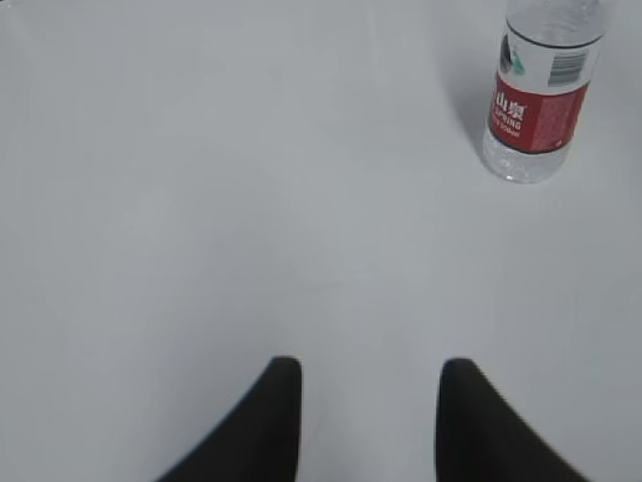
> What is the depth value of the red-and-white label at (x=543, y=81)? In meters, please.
around 0.346 m
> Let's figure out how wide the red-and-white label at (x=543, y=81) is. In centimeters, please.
around 5.1 cm
